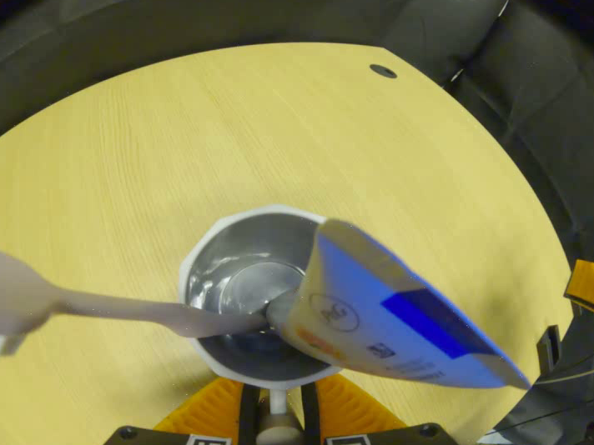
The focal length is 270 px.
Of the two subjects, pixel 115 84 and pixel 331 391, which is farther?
pixel 115 84

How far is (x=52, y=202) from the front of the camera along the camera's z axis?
0.219 meters

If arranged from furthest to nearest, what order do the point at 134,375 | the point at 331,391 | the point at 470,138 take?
the point at 470,138
the point at 134,375
the point at 331,391

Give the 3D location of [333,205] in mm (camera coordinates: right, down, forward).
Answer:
(39, -21, 279)

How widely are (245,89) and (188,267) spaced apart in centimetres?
34.9

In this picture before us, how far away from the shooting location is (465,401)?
0.622 feet

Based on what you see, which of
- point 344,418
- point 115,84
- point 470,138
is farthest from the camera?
point 470,138

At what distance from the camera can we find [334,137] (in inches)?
12.74

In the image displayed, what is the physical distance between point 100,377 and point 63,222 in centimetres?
19.7

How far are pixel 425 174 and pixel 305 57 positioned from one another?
0.335m

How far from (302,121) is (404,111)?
19.3 centimetres

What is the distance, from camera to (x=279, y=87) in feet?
1.171

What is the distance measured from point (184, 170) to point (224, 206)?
0.069m

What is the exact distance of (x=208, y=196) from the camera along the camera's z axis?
25.8 centimetres

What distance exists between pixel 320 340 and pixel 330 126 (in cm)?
32.4

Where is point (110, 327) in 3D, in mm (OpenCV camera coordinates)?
(-169, 104, 179)

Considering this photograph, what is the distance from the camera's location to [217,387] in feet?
0.322

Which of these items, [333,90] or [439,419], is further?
[333,90]

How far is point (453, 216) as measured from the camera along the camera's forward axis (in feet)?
1.010

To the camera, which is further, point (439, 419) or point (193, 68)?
point (193, 68)

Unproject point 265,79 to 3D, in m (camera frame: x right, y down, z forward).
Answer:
(-0.043, -0.260, 0.362)

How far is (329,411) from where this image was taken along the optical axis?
8.1cm

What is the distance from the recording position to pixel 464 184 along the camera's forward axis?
1.101ft
